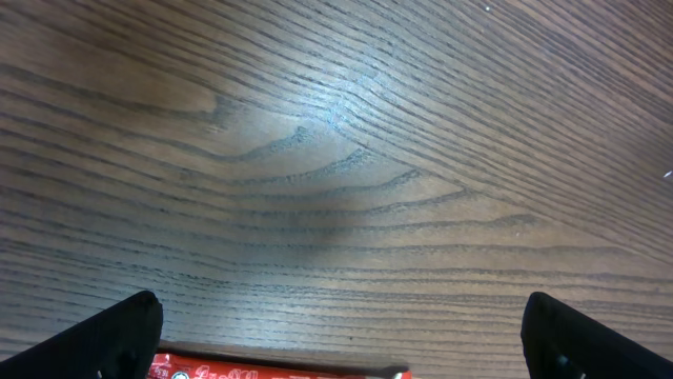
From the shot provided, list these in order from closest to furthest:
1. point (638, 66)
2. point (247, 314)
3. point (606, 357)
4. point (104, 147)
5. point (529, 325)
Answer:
point (606, 357)
point (529, 325)
point (104, 147)
point (247, 314)
point (638, 66)

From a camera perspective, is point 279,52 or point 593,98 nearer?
point 279,52

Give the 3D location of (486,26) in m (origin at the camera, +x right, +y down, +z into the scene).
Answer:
(0.072, -0.079, 0.164)

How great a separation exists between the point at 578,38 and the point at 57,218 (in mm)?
262

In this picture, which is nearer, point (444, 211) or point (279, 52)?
point (279, 52)

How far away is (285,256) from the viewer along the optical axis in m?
0.169

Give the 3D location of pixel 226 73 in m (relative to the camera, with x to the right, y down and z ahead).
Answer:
(-0.046, -0.048, 0.141)

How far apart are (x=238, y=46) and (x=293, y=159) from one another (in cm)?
5.2

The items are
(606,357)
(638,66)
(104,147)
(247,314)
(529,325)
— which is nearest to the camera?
(606,357)

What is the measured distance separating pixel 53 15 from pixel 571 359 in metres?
0.190

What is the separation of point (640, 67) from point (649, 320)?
191mm

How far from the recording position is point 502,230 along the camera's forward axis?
198mm

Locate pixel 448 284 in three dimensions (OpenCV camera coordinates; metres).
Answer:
(0.064, 0.055, 0.199)

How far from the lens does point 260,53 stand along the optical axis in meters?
0.142

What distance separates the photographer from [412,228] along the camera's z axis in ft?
0.600

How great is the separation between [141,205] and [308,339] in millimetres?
108

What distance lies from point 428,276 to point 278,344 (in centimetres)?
9.0

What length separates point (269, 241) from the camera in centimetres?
16.5

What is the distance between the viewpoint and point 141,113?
0.450 ft

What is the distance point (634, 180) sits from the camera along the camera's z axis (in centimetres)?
21.5

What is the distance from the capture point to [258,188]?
157 mm

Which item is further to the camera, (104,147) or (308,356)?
(308,356)

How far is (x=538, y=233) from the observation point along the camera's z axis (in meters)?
0.206
